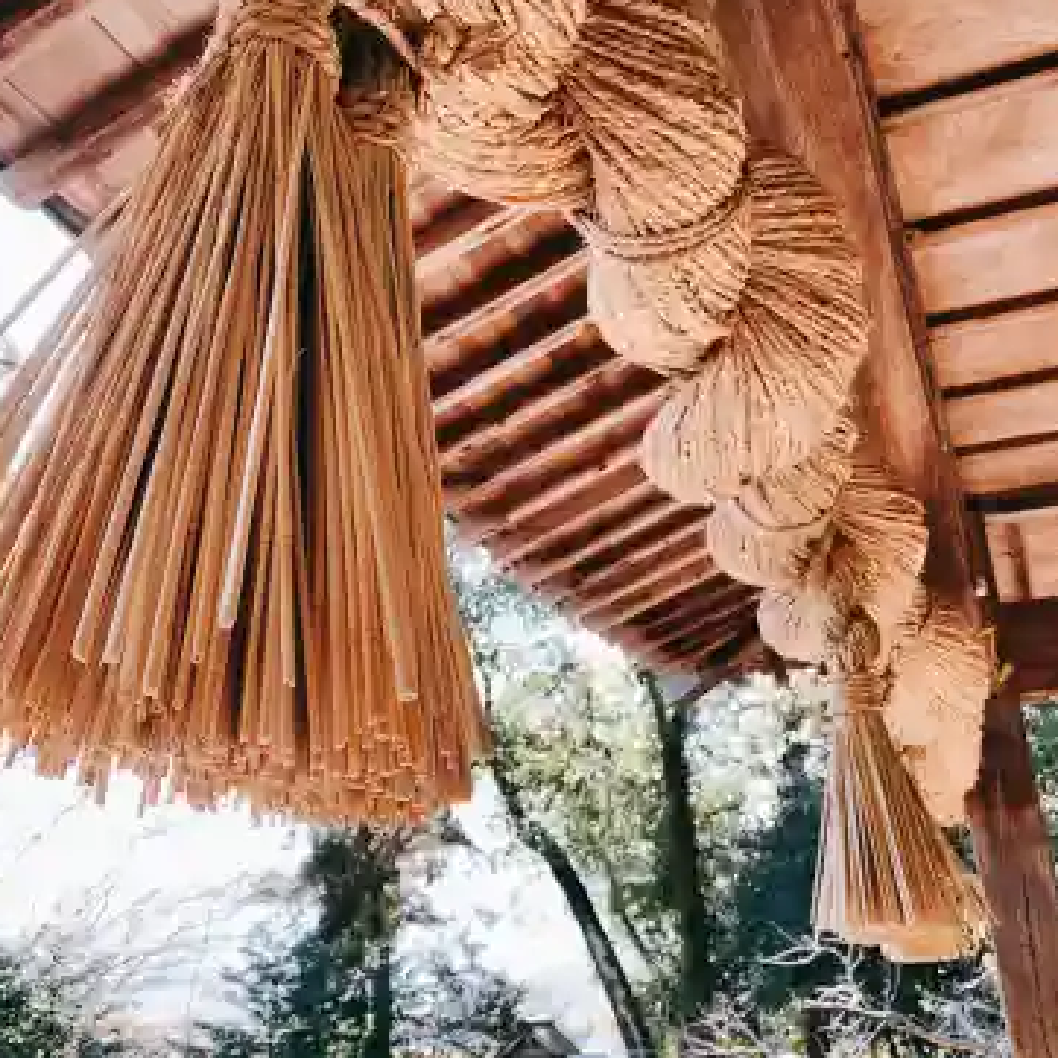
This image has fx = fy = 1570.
Operator: Could you estimate how far the wooden beam at [559, 451] is from the camera?
A) 1887 centimetres B) 399 centimetres C) 184 centimetres D) 868 centimetres
Robot: B
Operator: is pixel [527, 527] closer than 300 centimetres to the camera
A) Yes B) No
Robot: B
Operator: Pixel [10, 428] is how far from the wooden beam at [559, 451]?
A) 261 centimetres B) 379 centimetres
Robot: A
Operator: Please tell me the depth of pixel [545, 469] as seen from the camera.
A) 56 centimetres B) 414 centimetres C) 212 centimetres D) 109 centimetres
Robot: B
Operator: For the log: distance between pixel [545, 469] and pixel [626, 501]?
A) 73 centimetres B) 15 centimetres C) 7 centimetres D) 33 centimetres
Robot: D
Operator: Which is farther away in this picture, pixel [626, 501] or pixel [10, 428]?
A) pixel [626, 501] B) pixel [10, 428]
Robot: A
